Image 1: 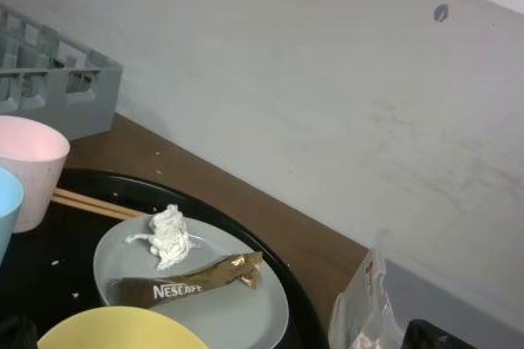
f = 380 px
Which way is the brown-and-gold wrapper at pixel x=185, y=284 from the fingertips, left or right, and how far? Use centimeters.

left by 3.0

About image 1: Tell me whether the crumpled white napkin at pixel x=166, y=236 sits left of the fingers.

Yes

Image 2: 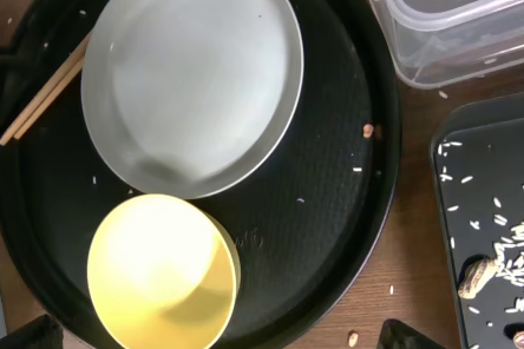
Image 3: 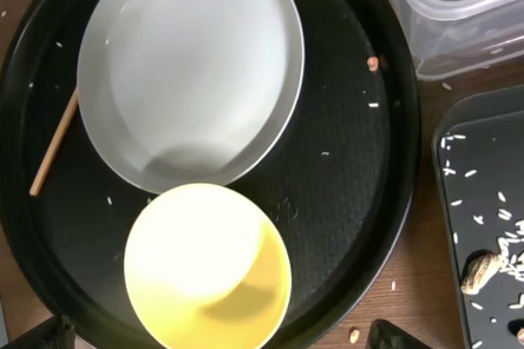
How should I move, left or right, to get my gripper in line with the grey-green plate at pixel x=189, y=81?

left

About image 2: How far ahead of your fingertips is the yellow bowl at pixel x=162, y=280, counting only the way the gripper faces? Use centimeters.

18.3

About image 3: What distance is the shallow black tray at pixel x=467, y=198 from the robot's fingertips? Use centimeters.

21.2

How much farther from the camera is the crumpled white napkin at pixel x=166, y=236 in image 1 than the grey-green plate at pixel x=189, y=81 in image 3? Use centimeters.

9.2

